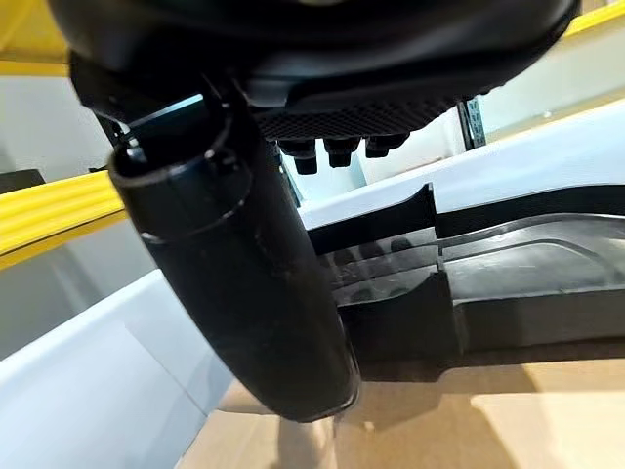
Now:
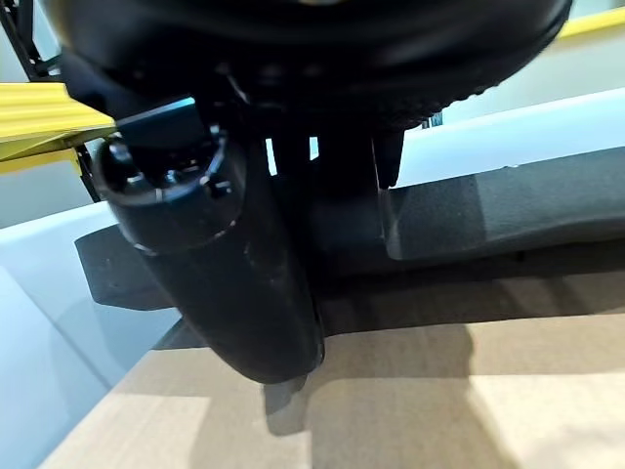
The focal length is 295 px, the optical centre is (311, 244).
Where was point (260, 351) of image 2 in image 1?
[373, 334]
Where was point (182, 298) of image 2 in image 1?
on the gripper
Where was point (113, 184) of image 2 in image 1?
on the gripper
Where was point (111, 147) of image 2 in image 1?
on the gripper
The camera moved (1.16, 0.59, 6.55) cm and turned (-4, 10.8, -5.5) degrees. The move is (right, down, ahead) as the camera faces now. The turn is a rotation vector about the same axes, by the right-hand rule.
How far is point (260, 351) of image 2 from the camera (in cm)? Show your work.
In image 1: (373, 334)
Lens distortion: small
Without the rotation = (373, 334) rotated by (4, -10.8, 5.5) degrees = (308, 313)
Parallax in x = 308 − 260 = 48 px
Pixels from centre = 308 − 311 = -3 px
Depth = (focal length × move right − pixels from centre × move ahead) / parallax = (295 × 1.16 − (-3) × 6.55) / 48 = (342.2 − (-19.65)) / 48 = 361.85 / 48 = 7.5 cm
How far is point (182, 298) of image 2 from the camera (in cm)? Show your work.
In image 1: it moves with the camera, so can't triangulate
Depth by eye ≈ 6.5 cm
